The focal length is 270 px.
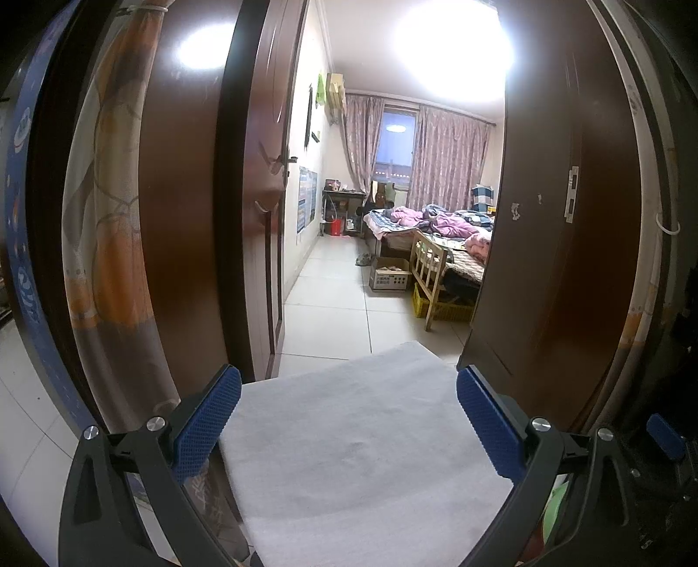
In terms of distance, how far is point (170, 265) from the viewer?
13.02 inches

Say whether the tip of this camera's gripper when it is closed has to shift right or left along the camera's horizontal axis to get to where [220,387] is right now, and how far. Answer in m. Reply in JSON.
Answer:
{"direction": "left", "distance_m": 0.049}

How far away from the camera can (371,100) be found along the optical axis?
3.58 meters

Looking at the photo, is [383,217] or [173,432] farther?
[383,217]

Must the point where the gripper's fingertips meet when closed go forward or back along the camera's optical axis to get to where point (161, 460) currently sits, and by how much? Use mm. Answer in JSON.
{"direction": "back", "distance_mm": 83}

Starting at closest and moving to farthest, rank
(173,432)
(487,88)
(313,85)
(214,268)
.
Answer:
(173,432) → (214,268) → (313,85) → (487,88)

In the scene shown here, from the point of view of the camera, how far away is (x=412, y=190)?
13.895 feet

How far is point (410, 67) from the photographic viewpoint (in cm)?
263.9

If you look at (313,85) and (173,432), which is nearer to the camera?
(173,432)

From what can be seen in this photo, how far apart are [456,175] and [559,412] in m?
4.52

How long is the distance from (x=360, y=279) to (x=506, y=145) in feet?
5.86

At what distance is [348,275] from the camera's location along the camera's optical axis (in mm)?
2585

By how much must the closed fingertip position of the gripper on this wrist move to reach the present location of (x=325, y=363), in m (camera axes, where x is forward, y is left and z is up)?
(1.193, 0.122, -0.322)

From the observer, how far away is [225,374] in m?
0.10

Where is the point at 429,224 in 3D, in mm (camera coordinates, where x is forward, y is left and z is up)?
(2404, -764, 655)

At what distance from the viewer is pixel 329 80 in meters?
2.62

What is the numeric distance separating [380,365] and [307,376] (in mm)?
180

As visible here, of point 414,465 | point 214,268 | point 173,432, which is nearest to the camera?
point 173,432

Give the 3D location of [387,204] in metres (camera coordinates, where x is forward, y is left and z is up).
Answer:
(4.278, -0.637, 1.490)

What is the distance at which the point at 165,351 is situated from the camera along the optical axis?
0.33 metres

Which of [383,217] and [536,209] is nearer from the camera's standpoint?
[536,209]

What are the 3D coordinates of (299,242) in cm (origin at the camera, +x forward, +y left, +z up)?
(239.5, 46.0, 47.2)

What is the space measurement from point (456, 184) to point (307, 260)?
10.137 ft

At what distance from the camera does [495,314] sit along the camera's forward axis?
3.292ft

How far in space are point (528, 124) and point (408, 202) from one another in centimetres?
374.9

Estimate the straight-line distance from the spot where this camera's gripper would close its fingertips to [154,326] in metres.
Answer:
0.26

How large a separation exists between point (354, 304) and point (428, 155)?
11.171 feet
